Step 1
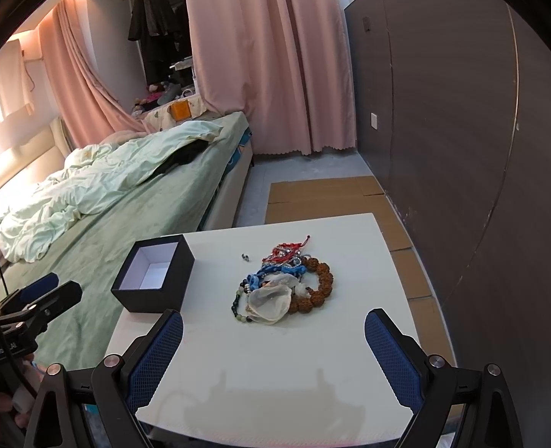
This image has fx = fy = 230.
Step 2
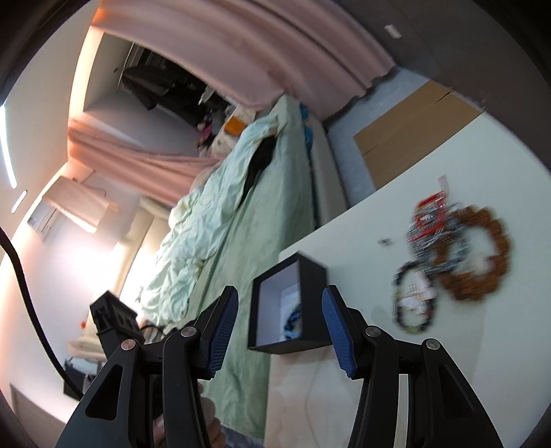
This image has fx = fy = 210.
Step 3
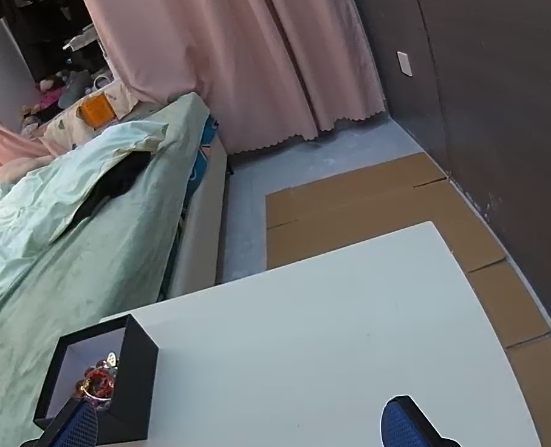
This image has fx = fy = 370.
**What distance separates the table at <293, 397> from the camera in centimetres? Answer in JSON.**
{"value_cm": 27.5}

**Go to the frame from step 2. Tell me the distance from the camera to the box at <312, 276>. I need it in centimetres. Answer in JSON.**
{"value_cm": 25.6}

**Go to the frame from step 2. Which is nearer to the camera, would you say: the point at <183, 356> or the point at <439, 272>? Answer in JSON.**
{"value": "point at <183, 356>"}

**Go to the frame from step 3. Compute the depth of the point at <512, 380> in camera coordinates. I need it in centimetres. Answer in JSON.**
{"value_cm": 21.4}

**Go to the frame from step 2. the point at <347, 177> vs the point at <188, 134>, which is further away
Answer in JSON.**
{"value": "point at <188, 134>"}

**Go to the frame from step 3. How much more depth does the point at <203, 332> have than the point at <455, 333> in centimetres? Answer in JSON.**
{"value_cm": 10.2}

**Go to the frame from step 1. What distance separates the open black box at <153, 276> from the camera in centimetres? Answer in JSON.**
{"value_cm": 36.4}

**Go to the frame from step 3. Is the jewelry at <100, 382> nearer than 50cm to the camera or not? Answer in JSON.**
{"value": true}

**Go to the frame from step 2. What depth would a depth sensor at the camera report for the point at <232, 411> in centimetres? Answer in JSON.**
{"value_cm": 28.8}

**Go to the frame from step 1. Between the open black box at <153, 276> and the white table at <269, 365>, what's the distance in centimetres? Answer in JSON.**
{"value_cm": 25.8}

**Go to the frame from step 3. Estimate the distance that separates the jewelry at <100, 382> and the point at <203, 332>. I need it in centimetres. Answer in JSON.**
{"value_cm": 11.9}

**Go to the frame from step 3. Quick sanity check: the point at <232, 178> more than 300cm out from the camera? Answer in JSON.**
{"value": false}

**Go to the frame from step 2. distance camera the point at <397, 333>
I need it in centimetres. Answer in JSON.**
{"value_cm": 16.8}

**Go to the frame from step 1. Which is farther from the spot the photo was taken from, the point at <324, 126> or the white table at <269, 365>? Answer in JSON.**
{"value": "point at <324, 126>"}

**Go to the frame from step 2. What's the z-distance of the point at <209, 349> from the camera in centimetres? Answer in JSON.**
{"value_cm": 6.9}

